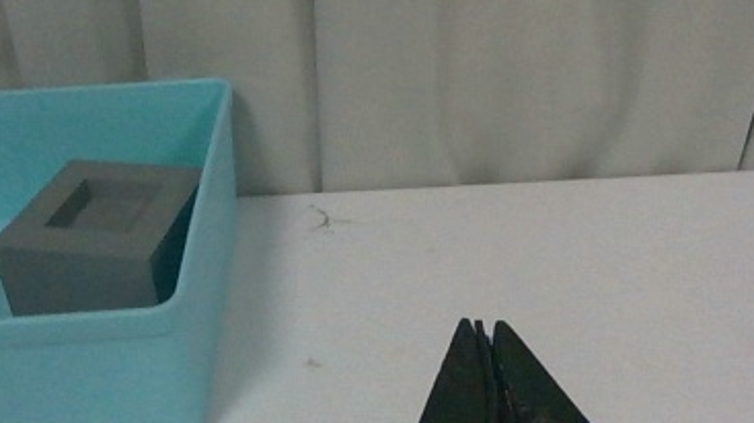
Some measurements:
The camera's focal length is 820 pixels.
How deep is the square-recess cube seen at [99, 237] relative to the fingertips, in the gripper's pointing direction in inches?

~10.8 inches.

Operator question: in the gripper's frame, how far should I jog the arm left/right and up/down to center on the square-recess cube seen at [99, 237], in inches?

6.3 inches to the left; 7.3 inches down.

